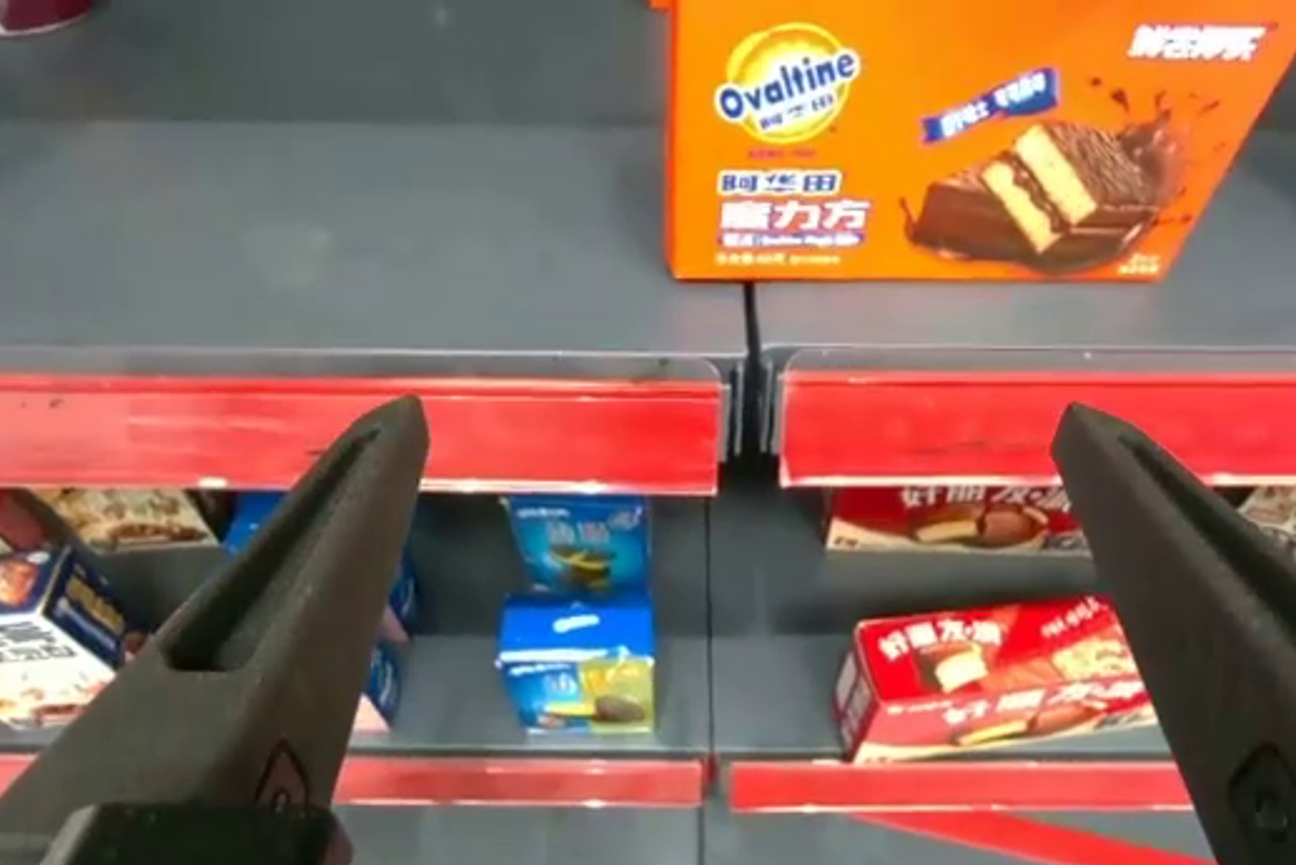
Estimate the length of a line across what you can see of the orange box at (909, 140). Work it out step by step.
Physical size ~ 17.7 cm
Opposite edges: (670, 140), (1242, 140)
Size in the image = 1242 - 670 = 572 px
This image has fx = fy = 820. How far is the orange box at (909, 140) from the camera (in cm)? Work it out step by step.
Distance = focal length * physical size / size in the image = 820 * 17.7 / 572 = 25.4 cm
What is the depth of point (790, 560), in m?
0.691
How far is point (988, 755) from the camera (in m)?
0.587
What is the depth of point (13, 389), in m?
0.270
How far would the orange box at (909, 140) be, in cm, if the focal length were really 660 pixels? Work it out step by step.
Distance = focal length * physical size / size in the image = 660 * 17.7 / 572 = 20.4 cm
